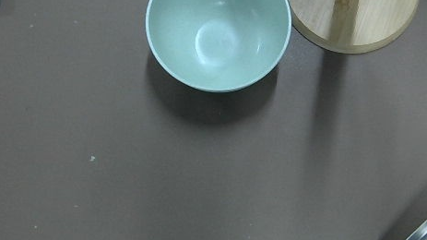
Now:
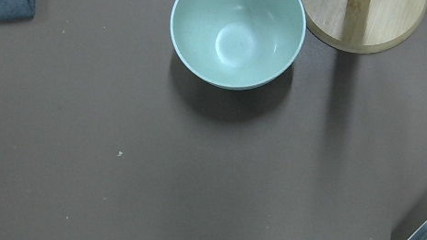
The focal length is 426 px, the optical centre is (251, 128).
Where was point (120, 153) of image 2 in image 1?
[92, 158]
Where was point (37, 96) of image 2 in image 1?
[2, 96]
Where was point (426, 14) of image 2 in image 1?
[417, 13]
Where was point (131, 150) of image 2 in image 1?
[104, 154]
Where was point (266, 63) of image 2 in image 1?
[249, 63]
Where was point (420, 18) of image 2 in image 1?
[411, 17]
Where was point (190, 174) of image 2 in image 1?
[167, 181]
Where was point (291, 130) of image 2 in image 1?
[275, 134]
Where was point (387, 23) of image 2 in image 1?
[377, 22]
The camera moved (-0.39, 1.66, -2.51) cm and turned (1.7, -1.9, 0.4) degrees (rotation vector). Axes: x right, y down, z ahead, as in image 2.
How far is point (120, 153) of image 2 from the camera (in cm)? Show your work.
Same point in image 1: (92, 158)
Lens distortion: small
Corrected for the turn = (92, 158) rotated by (-1.7, 1.9, -0.4) degrees = (108, 171)
Disparity in y = 171 - 153 = 18 px
Pixels from centre = 171 - 128 = 43 px
Depth = (focal length * move down - pixels from centre * move ahead) / disparity = (426 * 1.66 - 43 * (-2.51)) / 18 = (707.16 - (-107.93)) / 18 = 815.09 / 18 = 45.3 cm
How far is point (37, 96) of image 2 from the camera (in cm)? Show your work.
Same point in image 1: (2, 96)
Lens distortion: small
Corrected for the turn = (2, 96) rotated by (-1.7, 1.9, -0.4) degrees = (21, 111)
Disparity in x = 21 - 37 = -16 px
Pixels from centre = 21 - 251 = -230 px
Depth = (focal length * move right - pixels from centre * move ahead) / disparity = (426 * (-0.39) - (-230) * (-2.51)) / (-16) = (-166.14 - 577.3) / (-16) = -743.44 / (-16) = 46.5 cm
